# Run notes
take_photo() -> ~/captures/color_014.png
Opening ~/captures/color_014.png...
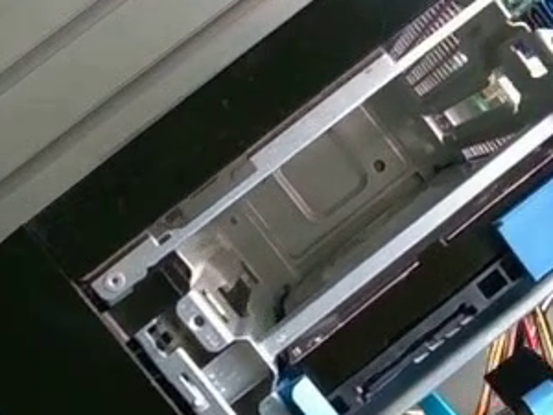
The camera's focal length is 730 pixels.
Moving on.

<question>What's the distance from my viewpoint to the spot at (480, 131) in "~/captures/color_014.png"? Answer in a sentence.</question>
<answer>From where the picture was taken, the spot at (480, 131) in "~/captures/color_014.png" is about 0.291 m away.</answer>
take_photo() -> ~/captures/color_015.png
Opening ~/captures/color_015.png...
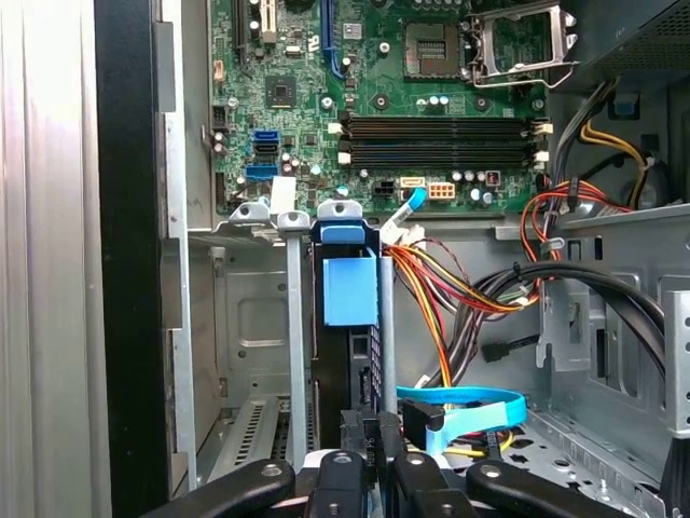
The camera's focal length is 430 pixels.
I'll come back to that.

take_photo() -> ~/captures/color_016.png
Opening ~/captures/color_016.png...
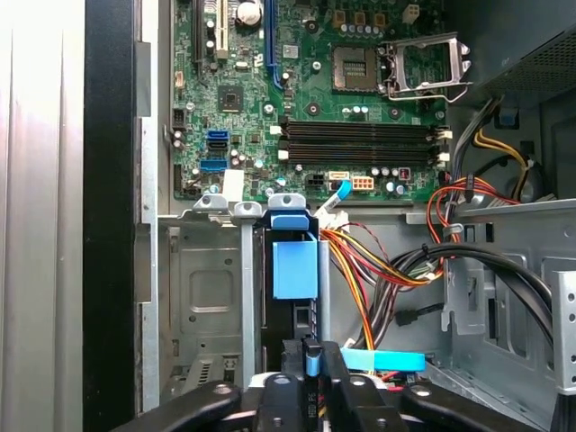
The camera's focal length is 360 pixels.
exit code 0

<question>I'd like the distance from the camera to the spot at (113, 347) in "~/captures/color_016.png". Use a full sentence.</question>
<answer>The camera's distance to the spot at (113, 347) in "~/captures/color_016.png" comes out to 0.137 m.</answer>
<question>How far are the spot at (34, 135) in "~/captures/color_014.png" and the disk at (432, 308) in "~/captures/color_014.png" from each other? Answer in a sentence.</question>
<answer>Between the spot at (34, 135) in "~/captures/color_014.png" and the disk at (432, 308) in "~/captures/color_014.png", the distance is 0.234 m.</answer>
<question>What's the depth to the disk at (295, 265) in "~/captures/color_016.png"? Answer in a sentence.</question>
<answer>Relative to the camera, the disk at (295, 265) in "~/captures/color_016.png" sits at a depth of 0.165 m.</answer>
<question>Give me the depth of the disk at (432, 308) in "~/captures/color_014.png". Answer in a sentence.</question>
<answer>Seen from the camera, the disk at (432, 308) in "~/captures/color_014.png" lies at a depth of 0.204 m.</answer>
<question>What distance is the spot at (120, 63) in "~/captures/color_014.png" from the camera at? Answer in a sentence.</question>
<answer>Seen from the camera, the spot at (120, 63) in "~/captures/color_014.png" lies at a depth of 0.361 m.</answer>
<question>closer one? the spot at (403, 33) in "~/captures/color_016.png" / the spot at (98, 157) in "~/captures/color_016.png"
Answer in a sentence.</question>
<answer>Looking at the spot at (403, 33) in "~/captures/color_016.png" and the spot at (98, 157) in "~/captures/color_016.png", what sits nearer the lens is the spot at (98, 157) in "~/captures/color_016.png".</answer>
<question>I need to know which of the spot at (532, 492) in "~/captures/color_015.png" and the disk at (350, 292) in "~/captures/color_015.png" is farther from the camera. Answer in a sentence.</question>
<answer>In terms of distance to the camera, between the spot at (532, 492) in "~/captures/color_015.png" and the disk at (350, 292) in "~/captures/color_015.png" the larger belongs to the disk at (350, 292) in "~/captures/color_015.png".</answer>
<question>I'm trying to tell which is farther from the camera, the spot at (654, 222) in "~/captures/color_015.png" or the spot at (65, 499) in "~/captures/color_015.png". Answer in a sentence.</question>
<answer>Comparing how far the spot at (654, 222) in "~/captures/color_015.png" and the spot at (65, 499) in "~/captures/color_015.png" are from the camera, the farther is the spot at (65, 499) in "~/captures/color_015.png".</answer>
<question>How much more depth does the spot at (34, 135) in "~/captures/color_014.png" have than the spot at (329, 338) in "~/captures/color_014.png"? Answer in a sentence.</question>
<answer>Subtracting the depth of the spot at (329, 338) in "~/captures/color_014.png" from that of the spot at (34, 135) in "~/captures/color_014.png" gives 0.158 m.</answer>
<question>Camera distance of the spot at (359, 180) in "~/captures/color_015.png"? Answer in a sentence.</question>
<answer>From the lens, the spot at (359, 180) in "~/captures/color_015.png" is about 0.310 m away.</answer>
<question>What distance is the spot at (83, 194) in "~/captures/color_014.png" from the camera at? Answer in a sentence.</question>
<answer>The spot at (83, 194) in "~/captures/color_014.png" is at a depth of 0.183 m.</answer>
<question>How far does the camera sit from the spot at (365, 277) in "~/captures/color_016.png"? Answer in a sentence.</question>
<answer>Measured from the camera, the spot at (365, 277) in "~/captures/color_016.png" is 0.296 m away.</answer>
